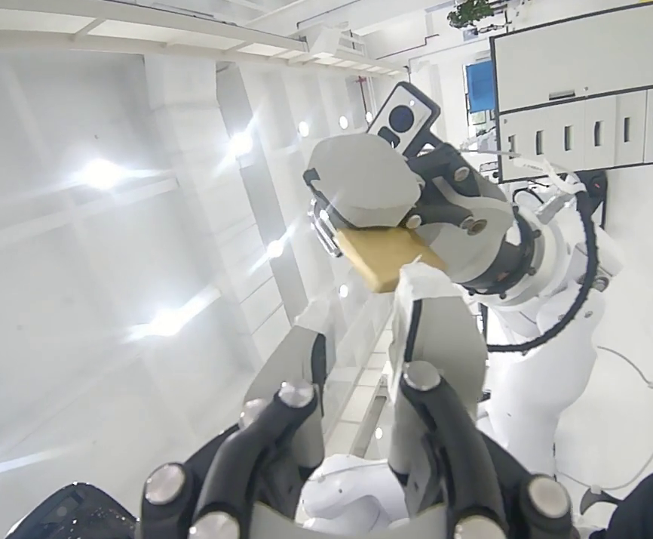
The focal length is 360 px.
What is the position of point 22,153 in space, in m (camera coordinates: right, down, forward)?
(-1.947, -0.755, 2.278)

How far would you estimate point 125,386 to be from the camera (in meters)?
2.788

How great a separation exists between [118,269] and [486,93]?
116.35 inches

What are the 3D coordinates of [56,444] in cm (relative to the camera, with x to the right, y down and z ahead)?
(-182.8, 116.6, 231.0)

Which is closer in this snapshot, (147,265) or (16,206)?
(16,206)

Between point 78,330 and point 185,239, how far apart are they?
1237mm

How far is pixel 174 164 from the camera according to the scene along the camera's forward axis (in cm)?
330.1

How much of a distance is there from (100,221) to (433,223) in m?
3.096

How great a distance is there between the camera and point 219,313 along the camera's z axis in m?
3.714

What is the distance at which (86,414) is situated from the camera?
2507 mm

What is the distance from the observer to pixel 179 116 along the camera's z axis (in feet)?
10.731

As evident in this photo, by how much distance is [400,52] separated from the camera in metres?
5.679

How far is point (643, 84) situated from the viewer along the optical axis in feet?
5.052

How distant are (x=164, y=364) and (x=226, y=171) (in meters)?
2.027

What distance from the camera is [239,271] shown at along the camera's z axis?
389.2 centimetres

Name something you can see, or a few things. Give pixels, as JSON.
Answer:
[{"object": "lock", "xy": [377, 258]}]

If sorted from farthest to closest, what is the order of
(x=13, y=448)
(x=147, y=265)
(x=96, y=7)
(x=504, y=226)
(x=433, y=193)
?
(x=147, y=265) → (x=96, y=7) → (x=13, y=448) → (x=504, y=226) → (x=433, y=193)
